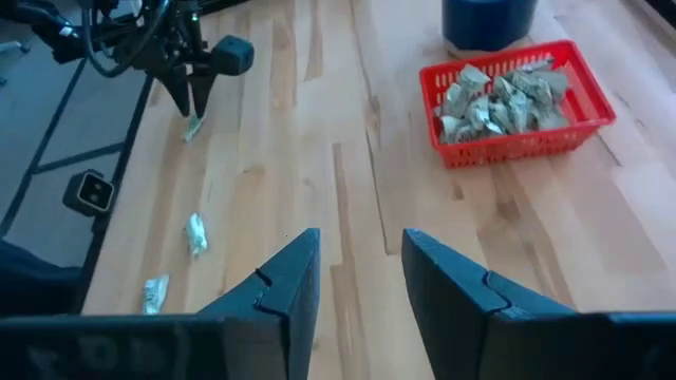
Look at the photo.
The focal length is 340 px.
Q: Depth check: which is nearer the camera, point (x=444, y=130) or point (x=247, y=102)? Tell me briefly.
A: Point (x=444, y=130), by the look of it.
Q: Depth check: which is nearer the camera, point (x=436, y=227) or point (x=196, y=135)? Tell me briefly.
A: Point (x=436, y=227), by the look of it.
Q: Depth check: which is nearer the camera, point (x=560, y=140) or point (x=398, y=100)? Tell me briefly.
A: Point (x=560, y=140), by the look of it.
Q: Find the depth of point (x=510, y=221). (Unit: inches) Round it. Tell me briefly.
A: Estimated at 13 inches.
